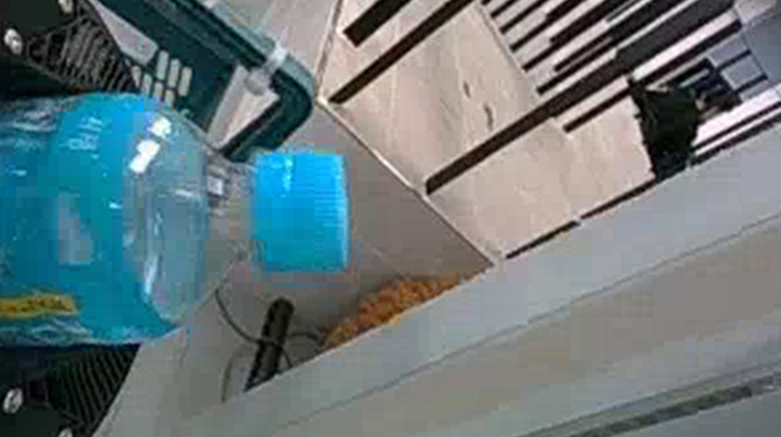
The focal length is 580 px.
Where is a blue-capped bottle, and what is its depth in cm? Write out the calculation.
Position in the image: (83, 219)
Edges: (101, 97), (101, 342)
Apparent size = 342 − 97 = 245 px
Physical size ≈ 6.3 cm
Depth = focal length × physical size / apparent size = 580 × 6.3 / 245 = 14.9 cm
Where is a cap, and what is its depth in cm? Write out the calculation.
Position in the image: (299, 198)
Edges: (299, 153), (299, 270)
Apparent size = 270 − 153 = 117 px
Physical size ≈ 3.4 cm
Depth = focal length × physical size / apparent size = 580 × 3.4 / 117 = 16.9 cm
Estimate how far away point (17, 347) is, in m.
0.143
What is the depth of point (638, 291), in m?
0.225
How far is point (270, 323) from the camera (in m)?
1.378
